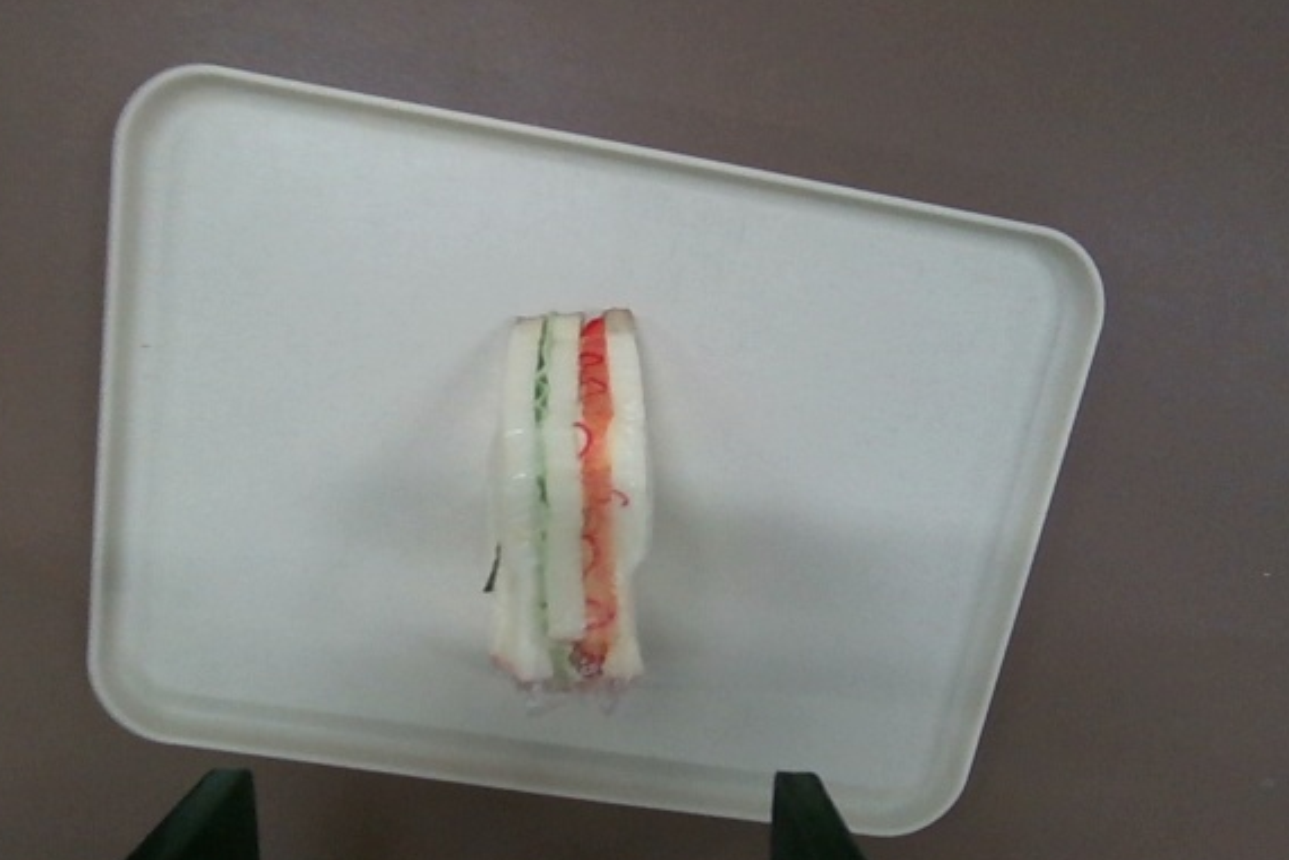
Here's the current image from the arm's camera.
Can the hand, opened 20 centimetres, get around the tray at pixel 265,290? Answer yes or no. no
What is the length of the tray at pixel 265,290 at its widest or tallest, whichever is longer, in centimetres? 38.8 centimetres
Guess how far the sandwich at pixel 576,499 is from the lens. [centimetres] 31.2 centimetres
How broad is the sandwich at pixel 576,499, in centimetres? 5.6 centimetres
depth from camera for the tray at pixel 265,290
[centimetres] 33.5 centimetres
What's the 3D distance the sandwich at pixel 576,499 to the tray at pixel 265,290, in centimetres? 14.6 centimetres
